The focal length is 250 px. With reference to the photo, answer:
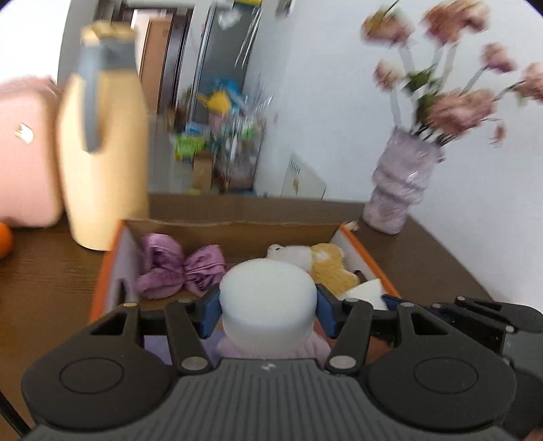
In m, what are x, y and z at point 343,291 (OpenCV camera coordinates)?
(0.091, 0.080, 0.301)

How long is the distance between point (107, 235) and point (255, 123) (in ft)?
5.614

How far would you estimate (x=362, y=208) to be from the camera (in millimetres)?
641

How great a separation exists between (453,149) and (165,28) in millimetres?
4607

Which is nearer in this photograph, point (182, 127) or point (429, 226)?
point (429, 226)

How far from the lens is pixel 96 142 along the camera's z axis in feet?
0.710

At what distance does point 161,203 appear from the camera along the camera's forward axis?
0.446 metres

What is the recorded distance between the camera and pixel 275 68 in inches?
66.29

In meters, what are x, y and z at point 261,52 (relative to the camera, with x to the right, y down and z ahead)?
(-0.077, -1.643, 1.973)

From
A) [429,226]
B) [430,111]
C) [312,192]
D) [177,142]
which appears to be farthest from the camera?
[177,142]

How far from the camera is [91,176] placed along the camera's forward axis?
24.9 cm

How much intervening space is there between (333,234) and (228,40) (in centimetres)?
268.8

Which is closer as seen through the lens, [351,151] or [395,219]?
[395,219]

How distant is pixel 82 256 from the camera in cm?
29.4

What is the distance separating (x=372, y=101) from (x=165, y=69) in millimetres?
3913

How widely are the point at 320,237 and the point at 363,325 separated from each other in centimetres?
31.2

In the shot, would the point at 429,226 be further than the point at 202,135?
No

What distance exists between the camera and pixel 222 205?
1.607 feet

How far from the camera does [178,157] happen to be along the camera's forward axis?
2442 mm

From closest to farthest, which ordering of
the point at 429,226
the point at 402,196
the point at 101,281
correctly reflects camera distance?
the point at 101,281, the point at 402,196, the point at 429,226

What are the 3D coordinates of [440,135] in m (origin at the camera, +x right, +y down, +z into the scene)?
(0.348, -0.188, 0.408)

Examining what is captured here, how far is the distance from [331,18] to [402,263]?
131.5cm

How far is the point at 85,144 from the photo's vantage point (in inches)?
8.33
